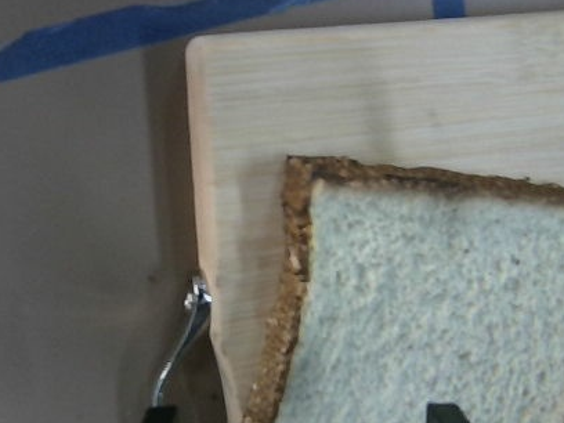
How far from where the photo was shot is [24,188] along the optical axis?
15.9 centimetres

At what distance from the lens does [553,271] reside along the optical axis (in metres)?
0.18

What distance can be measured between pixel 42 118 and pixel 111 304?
0.05 m

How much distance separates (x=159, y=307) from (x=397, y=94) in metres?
0.09

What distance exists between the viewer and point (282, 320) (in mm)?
165

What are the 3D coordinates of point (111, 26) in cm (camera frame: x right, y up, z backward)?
(-4.1, 4.5, -15.4)

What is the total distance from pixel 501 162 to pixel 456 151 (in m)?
0.01

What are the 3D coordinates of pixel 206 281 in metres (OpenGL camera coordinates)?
(-0.020, -0.019, -0.172)

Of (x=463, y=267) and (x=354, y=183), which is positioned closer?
(x=354, y=183)

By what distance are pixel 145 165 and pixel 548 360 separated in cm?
13.0

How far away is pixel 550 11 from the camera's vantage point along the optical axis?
0.19 meters

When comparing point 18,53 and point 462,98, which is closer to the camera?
point 18,53

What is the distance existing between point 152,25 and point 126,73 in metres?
0.01

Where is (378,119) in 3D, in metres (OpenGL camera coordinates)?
(0.025, 0.024, -0.167)

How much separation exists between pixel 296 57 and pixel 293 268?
0.05m

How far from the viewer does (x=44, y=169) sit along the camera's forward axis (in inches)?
6.26

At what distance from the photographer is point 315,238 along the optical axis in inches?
6.08

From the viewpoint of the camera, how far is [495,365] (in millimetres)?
189

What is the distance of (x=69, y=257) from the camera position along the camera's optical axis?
16.8cm

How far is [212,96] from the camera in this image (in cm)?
15.1

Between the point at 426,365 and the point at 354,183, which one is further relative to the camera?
the point at 426,365
